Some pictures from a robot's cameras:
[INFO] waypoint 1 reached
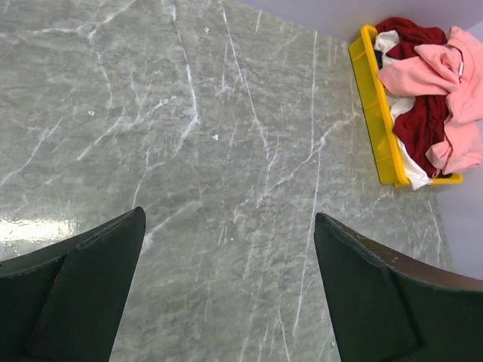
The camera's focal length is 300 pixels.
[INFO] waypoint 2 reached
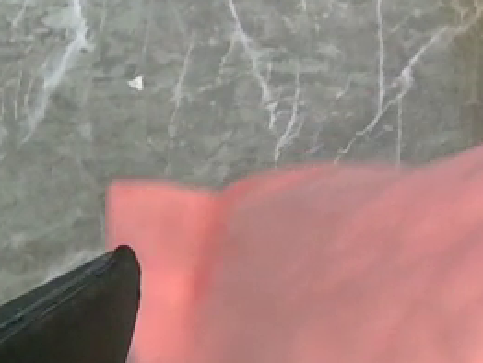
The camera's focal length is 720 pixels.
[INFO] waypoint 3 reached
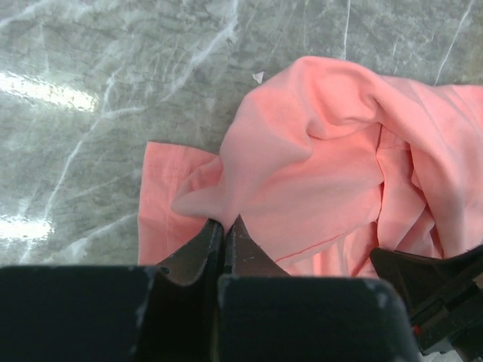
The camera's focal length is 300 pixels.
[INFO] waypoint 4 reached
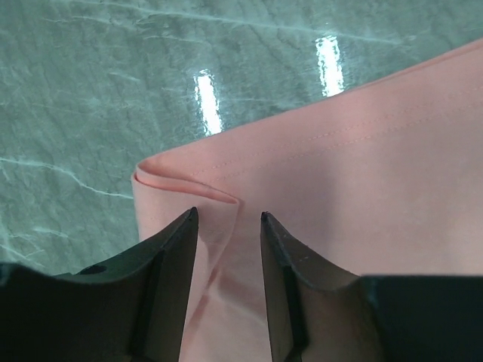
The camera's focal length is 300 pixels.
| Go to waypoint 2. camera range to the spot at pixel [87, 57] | 45.5 cm |
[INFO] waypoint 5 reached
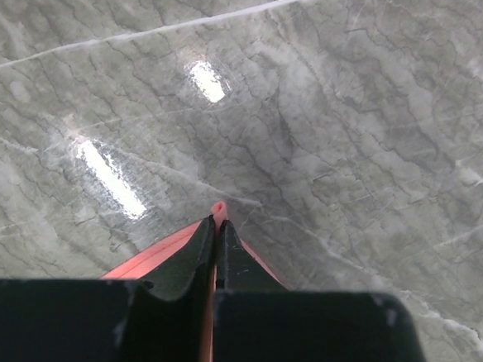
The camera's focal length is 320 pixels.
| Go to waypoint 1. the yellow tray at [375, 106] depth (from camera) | 63.9 cm |
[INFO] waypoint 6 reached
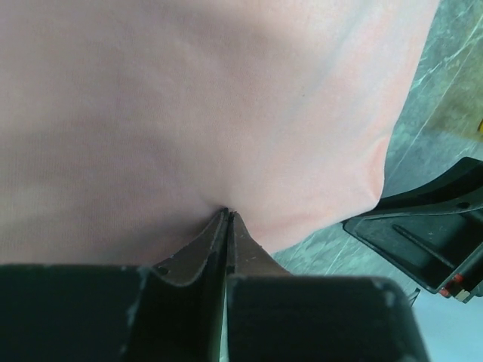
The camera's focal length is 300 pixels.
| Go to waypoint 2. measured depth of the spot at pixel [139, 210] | 44.0 cm |
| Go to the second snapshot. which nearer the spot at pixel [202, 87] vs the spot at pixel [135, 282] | The spot at pixel [135, 282] |
